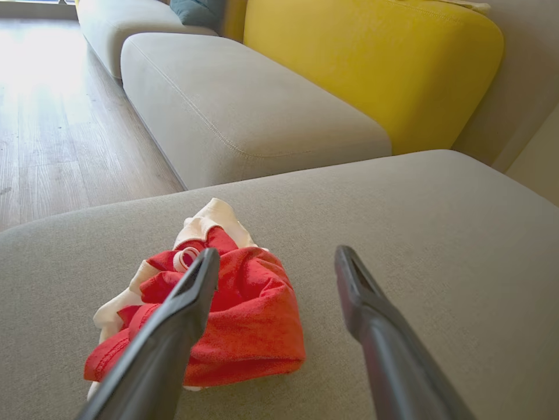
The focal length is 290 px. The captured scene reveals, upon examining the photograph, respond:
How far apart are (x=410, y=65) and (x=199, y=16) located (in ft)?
3.376

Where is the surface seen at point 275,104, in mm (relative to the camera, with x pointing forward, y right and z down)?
(762, -9, -279)

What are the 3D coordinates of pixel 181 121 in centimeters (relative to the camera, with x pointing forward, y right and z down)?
(77.7, -26.6, -23.9)

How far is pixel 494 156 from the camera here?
872 millimetres

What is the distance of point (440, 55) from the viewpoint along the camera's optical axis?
0.683 meters

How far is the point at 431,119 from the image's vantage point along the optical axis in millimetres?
773

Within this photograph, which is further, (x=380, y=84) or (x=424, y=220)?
(x=380, y=84)

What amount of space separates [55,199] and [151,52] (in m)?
0.576

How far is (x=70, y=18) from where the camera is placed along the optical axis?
2.280 metres

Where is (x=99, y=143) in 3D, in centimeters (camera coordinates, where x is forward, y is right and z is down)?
(109.1, -69.5, -25.7)

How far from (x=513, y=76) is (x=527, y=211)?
44.8cm

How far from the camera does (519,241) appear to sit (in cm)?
49.6

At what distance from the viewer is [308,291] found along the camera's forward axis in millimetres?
328

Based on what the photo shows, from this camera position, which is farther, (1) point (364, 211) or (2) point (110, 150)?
(2) point (110, 150)

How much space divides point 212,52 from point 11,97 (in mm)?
967

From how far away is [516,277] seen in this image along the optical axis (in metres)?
0.424

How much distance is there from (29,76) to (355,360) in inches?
76.45

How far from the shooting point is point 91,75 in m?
1.526

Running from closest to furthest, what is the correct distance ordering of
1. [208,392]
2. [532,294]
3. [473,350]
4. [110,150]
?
[208,392] < [473,350] < [532,294] < [110,150]

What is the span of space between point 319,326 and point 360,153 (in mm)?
552

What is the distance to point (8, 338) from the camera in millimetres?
250

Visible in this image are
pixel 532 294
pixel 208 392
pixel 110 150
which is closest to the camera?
pixel 208 392

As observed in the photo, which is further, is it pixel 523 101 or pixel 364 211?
pixel 523 101
